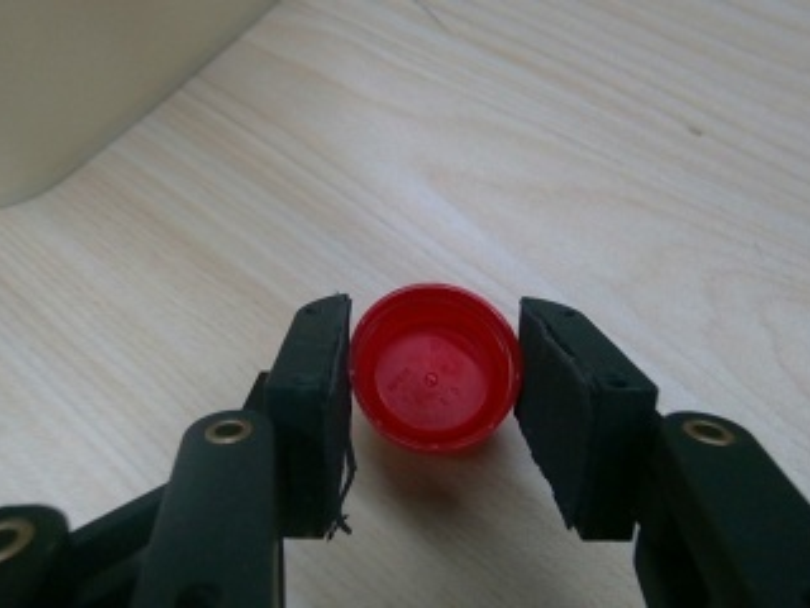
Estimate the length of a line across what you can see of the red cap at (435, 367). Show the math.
Actual size ≈ 2.7 cm
Edges: (435, 285), (435, 449)
Size in the image = 449 − 285 = 164 px
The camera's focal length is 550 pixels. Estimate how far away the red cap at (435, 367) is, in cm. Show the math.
Distance from the camera = focal length × actual size / size in the image = 550 × 2.7 / 164 = 9.1 cm
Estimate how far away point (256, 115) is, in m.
0.161
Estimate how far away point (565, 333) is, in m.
0.083
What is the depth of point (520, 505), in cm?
11.2
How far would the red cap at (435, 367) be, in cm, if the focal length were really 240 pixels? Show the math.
Distance from the camera = focal length × actual size / size in the image = 240 × 2.7 / 164 = 4.0 cm
